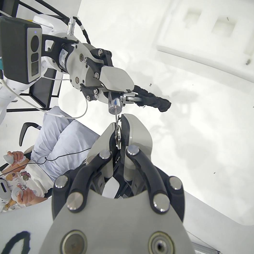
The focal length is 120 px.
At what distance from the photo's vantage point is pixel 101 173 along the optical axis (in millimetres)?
82

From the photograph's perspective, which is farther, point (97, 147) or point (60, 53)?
point (60, 53)

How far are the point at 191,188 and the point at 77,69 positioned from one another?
50.5cm

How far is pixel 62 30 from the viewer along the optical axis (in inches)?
8.42

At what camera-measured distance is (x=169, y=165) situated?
0.436 metres

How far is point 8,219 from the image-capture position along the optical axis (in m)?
0.237

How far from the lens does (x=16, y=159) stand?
2.483ft

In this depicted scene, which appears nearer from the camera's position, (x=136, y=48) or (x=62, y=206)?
(x=62, y=206)

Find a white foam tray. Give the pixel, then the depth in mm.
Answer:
(212, 55), 300 mm

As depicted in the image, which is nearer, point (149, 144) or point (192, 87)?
point (149, 144)

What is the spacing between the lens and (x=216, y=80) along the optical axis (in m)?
0.334

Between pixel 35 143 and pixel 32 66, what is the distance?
36.87 inches

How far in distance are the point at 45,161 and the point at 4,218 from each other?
0.616m

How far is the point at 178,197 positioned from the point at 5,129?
390.9cm

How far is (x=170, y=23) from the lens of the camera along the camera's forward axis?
12.71 inches

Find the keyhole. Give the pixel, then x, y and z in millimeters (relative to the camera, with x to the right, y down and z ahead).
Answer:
(114, 110), at (-17, -22, 154)

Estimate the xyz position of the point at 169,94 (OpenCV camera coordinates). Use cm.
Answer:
(14.5, -11.3, 39.5)

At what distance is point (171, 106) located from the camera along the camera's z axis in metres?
0.399

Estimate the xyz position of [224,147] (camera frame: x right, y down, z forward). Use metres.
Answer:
(0.302, 0.063, 0.355)
